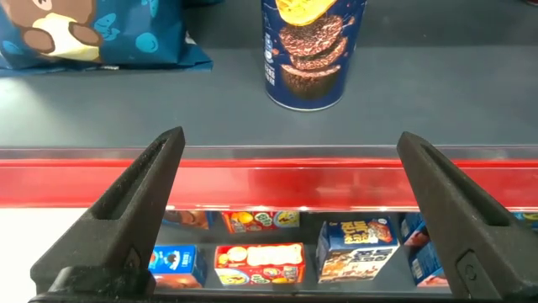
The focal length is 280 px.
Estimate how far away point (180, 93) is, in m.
0.232
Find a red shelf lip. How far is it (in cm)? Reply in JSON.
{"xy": [316, 184], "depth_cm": 19.3}
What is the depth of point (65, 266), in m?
0.064
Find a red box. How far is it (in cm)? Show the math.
Position in the image: (262, 263)
Edge pixels: (214, 265), (304, 262)
Span in the image = sqrt((304 - 214)**2 + (265 - 262)**2) = 90 px
Physical span ~ 14.8 cm
Distance = focal length * physical span / span in the image = 280 * 14.8 / 90 = 46.0 cm
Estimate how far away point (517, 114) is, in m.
0.205
